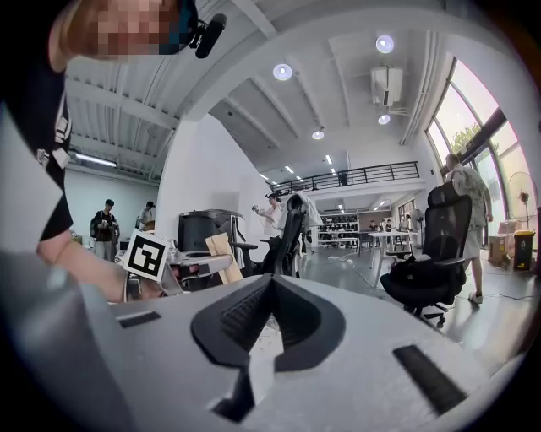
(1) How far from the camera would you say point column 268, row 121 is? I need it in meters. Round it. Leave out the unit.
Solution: 5.3
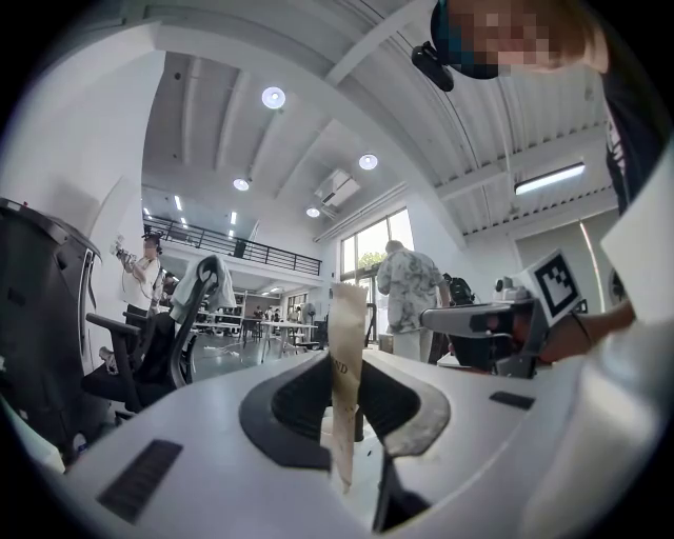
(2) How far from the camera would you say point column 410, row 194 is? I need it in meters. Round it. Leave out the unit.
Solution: 4.4
